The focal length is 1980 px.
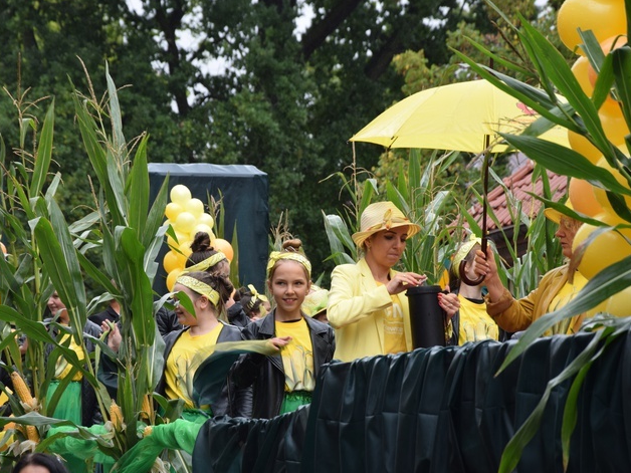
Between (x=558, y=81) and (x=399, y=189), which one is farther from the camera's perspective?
(x=399, y=189)

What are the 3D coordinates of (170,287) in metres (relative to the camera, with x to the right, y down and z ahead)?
(-1.11, 0.39, 15.09)

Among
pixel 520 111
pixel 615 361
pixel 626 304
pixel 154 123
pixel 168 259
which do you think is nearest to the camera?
pixel 615 361

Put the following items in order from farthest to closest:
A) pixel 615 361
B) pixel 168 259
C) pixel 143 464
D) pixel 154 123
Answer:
1. pixel 154 123
2. pixel 168 259
3. pixel 143 464
4. pixel 615 361

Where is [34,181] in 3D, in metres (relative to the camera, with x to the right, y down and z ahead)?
(-1.30, -0.25, 9.13)

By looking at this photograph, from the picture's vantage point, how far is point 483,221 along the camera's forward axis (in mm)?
7532

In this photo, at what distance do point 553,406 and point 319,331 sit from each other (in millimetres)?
5857

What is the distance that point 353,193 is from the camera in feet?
37.1

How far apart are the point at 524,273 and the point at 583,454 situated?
7489 mm

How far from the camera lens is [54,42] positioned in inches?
1358

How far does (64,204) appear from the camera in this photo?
30.7 meters

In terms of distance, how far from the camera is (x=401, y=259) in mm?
10622

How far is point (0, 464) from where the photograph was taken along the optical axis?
901cm

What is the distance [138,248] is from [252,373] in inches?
48.8

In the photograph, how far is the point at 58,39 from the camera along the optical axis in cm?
3464

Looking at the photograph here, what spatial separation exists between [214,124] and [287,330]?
24.8 m

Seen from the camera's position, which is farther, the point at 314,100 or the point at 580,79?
the point at 314,100

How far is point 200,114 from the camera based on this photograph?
1373 inches

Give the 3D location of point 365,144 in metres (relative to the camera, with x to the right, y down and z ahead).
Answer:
(0.95, -1.76, 37.72)

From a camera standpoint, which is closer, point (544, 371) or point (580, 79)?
point (544, 371)

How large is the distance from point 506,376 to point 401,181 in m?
6.61

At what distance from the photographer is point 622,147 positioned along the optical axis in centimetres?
534

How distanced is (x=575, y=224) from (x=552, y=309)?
0.35 m
